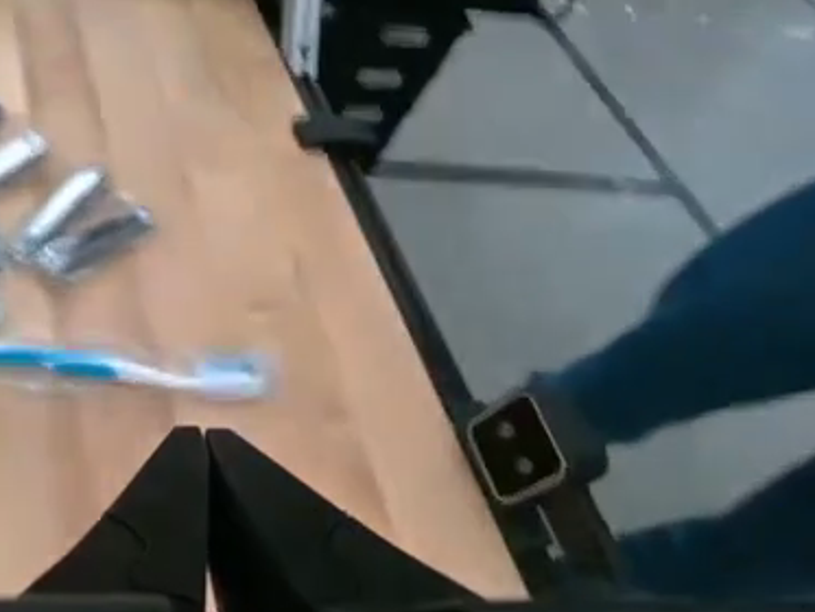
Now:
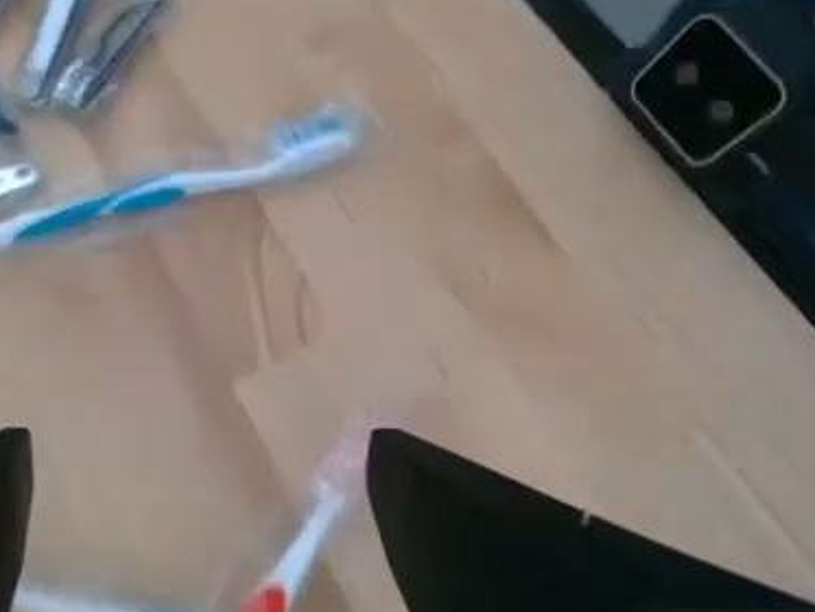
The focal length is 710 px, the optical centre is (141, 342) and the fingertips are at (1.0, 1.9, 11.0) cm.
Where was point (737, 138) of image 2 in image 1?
[530, 490]
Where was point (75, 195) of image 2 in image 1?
[25, 341]
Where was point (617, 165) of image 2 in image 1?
[447, 480]
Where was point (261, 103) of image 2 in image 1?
[198, 331]
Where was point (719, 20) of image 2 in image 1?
[533, 401]
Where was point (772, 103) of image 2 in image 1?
[555, 471]
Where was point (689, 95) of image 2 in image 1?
[505, 446]
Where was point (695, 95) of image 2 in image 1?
[510, 448]
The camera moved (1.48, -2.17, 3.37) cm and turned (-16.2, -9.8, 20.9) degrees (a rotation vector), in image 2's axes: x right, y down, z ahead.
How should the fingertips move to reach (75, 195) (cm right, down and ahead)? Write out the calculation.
Same point in image 1: (25, 341)
Lens distortion: small
Without the rotation = (25, 341) rotated by (16.2, 9.8, -20.9) degrees = (114, 161)
Disparity in x = 114 - 75 = 39 px
Pixels from centre = 114 - 141 = -27 px
Depth = (focal length * move right - pixels from centre * move ahead) / disparity = (710 * 1.48 - (-27) * 3.37) / 39 = (1050.8 - (-90.99)) / 39 = 1141.79 / 39 = 29.3 cm
Right of the camera = (x - centre x) * depth / focal length = (75 - 141) * 29.3 / 710 = -2.7 cm
Down from the camera = (y - centre y) * depth / focal length = (195 - 342) * 29.3 / 710 = -6.1 cm
From the fingertips = (right, down, depth) - fingertips = (-2.7, -6.1, 29.3) - (1.0, 1.9, 11.0) = (-3.7, -8.0, 18.3) cm
Between the fingers? no
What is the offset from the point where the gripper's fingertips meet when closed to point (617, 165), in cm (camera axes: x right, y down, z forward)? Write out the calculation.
Same point in image 1: (447, 480)
Lens distortion: small, but the shift is too small to rely on once the turn is undone
Depth by eye ~ 26.6 cm
Right of the camera ~ 18.1 cm
Down from the camera ~ -6.8 cm
From the fingertips = (right, down, depth) - fingertips = (18.1, -6.8, 26.6) - (1.0, 1.9, 11.0) = (17.1, -8.7, 15.6) cm
Between the fingers? no
